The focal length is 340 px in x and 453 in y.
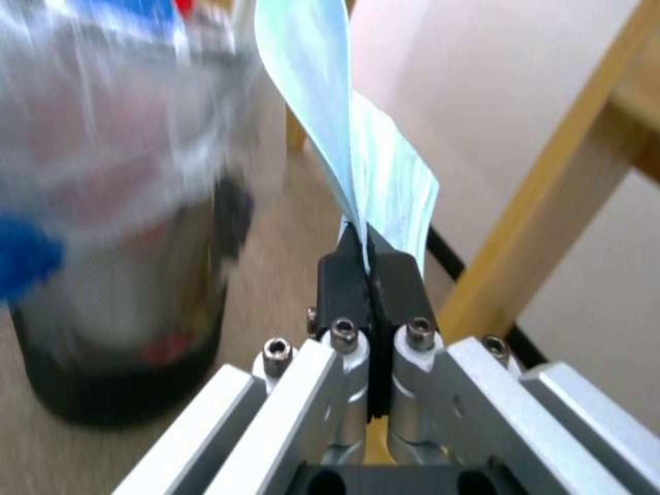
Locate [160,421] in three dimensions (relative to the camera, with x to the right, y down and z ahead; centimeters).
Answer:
(-22.4, 17.2, 43.9)

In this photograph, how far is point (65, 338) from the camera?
35.2 cm

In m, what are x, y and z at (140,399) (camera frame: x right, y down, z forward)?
(-0.242, 0.145, 0.424)

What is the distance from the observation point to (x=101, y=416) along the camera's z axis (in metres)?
0.402

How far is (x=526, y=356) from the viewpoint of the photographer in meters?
0.906

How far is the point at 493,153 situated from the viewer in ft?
3.211

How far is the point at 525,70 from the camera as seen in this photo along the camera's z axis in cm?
91.3

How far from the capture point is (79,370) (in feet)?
1.235

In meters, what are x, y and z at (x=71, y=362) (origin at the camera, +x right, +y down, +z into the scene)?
(-0.288, 0.096, 0.370)

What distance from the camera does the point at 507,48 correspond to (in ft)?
3.109

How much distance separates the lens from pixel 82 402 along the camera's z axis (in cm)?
38.9

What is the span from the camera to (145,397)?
428 mm
